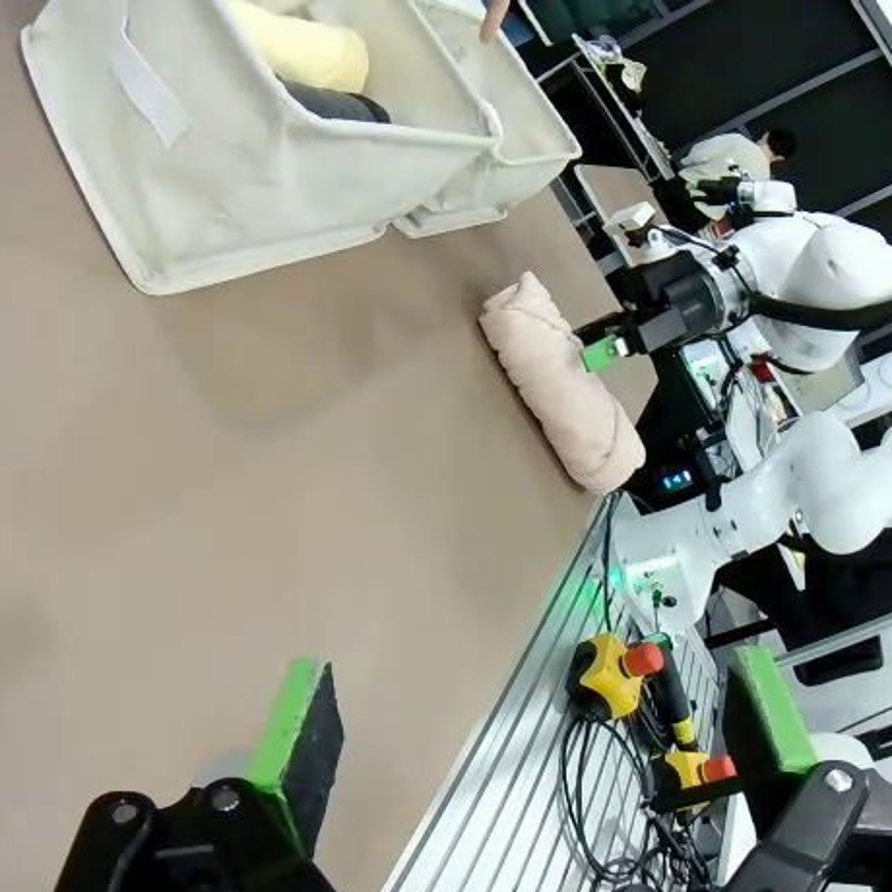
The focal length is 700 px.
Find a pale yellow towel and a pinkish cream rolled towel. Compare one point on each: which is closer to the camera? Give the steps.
Pale yellow towel: pixel (301, 39), depth ≈ 43.3 cm
Pinkish cream rolled towel: pixel (563, 379), depth ≈ 62.6 cm
Compare the depths: 43.3 < 62.6
Closer to the camera: pale yellow towel
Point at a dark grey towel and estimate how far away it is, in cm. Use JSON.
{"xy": [344, 101], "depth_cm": 44.0}
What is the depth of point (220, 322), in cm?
37.0
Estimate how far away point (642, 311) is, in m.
0.644
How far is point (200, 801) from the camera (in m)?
0.092
